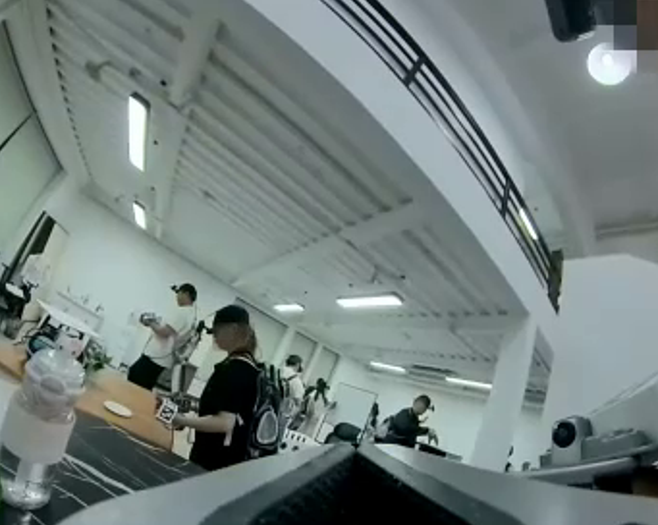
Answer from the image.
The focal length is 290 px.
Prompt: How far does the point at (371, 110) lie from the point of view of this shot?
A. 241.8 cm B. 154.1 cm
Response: B. 154.1 cm

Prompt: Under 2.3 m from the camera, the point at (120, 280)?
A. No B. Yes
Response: A. No

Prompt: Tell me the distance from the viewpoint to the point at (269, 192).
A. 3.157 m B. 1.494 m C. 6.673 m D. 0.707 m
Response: A. 3.157 m

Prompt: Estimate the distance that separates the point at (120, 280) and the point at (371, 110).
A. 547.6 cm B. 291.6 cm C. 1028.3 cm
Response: A. 547.6 cm

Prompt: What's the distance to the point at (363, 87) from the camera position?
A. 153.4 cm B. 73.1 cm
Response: A. 153.4 cm

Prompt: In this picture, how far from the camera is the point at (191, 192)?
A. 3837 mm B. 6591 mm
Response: A. 3837 mm

